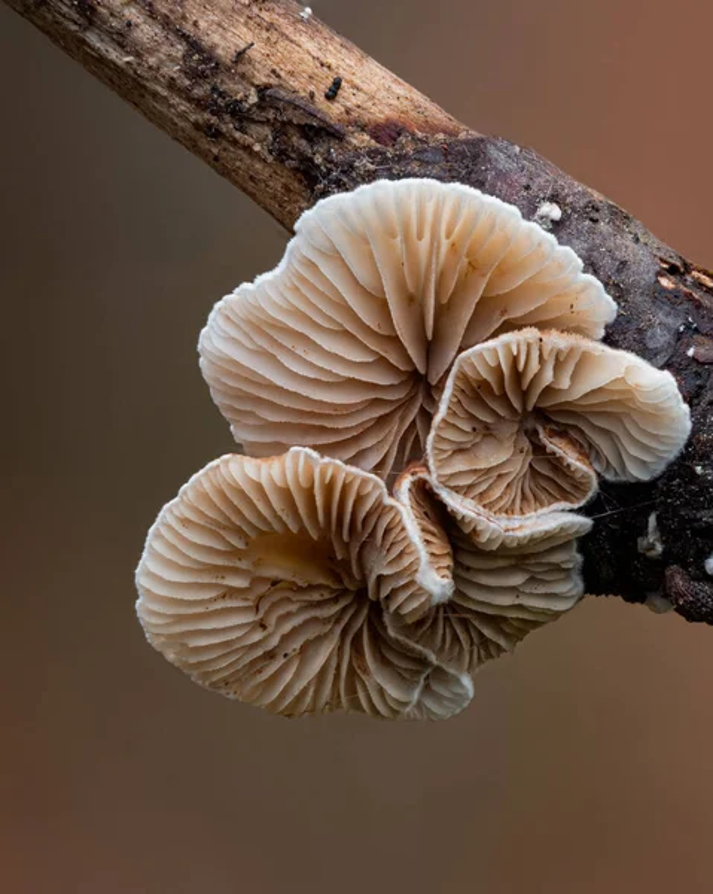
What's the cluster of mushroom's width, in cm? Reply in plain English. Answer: About 2.5 centimetres, judging by the image.
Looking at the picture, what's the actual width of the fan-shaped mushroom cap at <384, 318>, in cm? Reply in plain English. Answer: 1.7 centimetres
